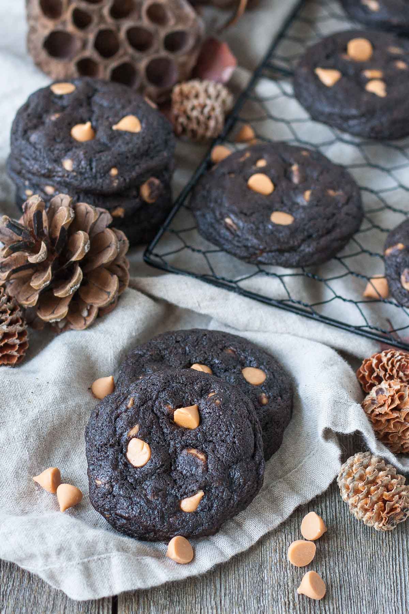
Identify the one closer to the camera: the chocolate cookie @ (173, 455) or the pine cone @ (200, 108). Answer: The chocolate cookie.
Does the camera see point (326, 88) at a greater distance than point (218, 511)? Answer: Yes.
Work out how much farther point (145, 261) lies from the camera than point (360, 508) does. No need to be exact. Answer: 7 centimeters.
